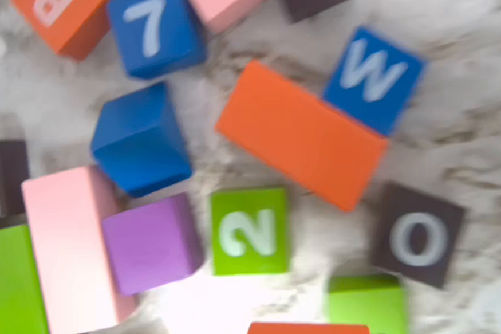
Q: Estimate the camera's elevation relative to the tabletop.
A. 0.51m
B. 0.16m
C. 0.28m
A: B. 0.16m
